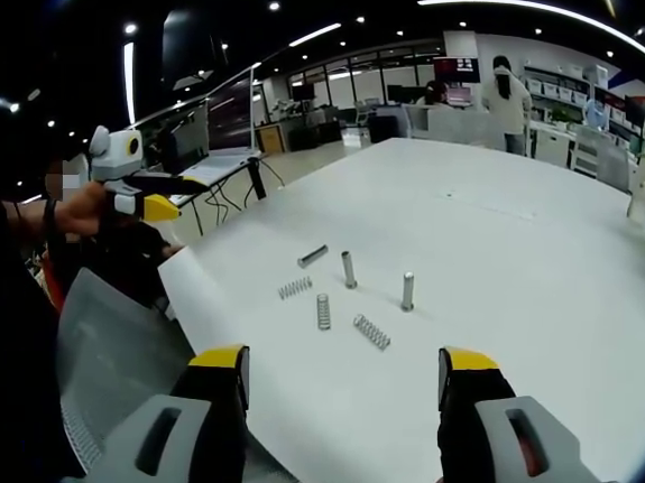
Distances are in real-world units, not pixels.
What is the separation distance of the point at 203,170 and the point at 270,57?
18.605 feet

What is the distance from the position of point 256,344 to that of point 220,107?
0.710 metres

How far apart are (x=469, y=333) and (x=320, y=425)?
194 millimetres

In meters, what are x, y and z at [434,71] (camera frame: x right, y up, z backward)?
(1.490, 2.386, -2.387)

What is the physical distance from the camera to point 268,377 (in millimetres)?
238

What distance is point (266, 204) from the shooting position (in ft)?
2.191

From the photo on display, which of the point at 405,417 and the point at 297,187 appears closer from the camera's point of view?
the point at 405,417

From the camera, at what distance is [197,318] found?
336 millimetres

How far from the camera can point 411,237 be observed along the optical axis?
0.401 meters

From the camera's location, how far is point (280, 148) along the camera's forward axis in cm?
491.8

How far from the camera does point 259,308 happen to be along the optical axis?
334 millimetres

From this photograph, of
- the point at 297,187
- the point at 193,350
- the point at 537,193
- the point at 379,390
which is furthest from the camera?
the point at 297,187

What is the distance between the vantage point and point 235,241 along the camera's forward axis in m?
0.521

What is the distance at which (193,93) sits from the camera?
4464 millimetres

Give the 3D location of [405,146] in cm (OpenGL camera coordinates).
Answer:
(36.2, 42.7, -95.0)

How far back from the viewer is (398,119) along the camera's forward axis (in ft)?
13.336

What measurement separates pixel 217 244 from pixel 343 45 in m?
6.061

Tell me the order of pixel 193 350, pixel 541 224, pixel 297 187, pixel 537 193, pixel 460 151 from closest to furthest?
1. pixel 193 350
2. pixel 541 224
3. pixel 537 193
4. pixel 297 187
5. pixel 460 151

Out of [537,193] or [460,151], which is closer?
[537,193]

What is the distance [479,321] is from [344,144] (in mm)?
4956

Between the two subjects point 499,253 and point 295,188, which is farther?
point 295,188

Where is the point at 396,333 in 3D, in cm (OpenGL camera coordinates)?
(8.5, -10.7, -25.3)

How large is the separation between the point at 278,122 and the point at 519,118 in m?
4.521
